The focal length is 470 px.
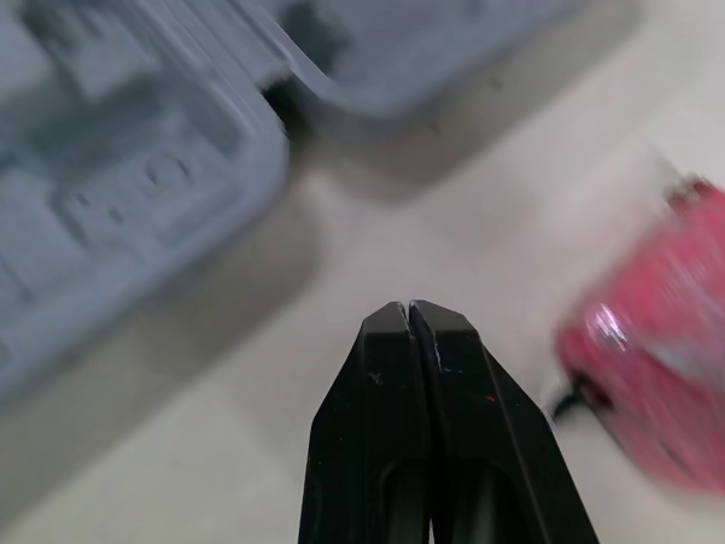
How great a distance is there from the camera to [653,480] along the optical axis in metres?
0.101

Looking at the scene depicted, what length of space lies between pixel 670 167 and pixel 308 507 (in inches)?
4.94

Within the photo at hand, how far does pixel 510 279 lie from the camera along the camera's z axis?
10.9 centimetres

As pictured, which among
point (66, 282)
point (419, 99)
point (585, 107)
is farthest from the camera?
point (585, 107)

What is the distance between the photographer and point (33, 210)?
0.087m

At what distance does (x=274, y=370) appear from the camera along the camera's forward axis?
0.094 metres

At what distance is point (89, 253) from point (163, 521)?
50mm

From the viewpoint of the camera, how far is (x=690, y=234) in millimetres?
111

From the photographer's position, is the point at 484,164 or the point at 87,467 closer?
the point at 87,467

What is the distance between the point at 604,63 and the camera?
130 mm

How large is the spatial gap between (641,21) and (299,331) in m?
0.133

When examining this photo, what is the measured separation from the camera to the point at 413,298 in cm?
10.4

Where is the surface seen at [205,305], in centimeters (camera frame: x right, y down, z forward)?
(-3.1, 0.7, 9.5)

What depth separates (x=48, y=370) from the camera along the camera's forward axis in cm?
7.1

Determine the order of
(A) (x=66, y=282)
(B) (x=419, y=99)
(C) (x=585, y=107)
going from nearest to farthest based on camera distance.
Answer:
1. (A) (x=66, y=282)
2. (B) (x=419, y=99)
3. (C) (x=585, y=107)

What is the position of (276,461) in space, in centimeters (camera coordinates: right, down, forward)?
(-1.6, 3.6, 8.9)

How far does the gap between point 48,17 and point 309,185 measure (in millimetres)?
60

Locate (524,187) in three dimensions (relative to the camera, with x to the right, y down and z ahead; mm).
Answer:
(40, -21, 117)

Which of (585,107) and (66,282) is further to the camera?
(585,107)

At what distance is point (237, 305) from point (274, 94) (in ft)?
0.157

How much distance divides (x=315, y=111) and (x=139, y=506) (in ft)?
0.279

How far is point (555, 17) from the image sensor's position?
125 mm

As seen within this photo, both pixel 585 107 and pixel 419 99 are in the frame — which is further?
pixel 585 107
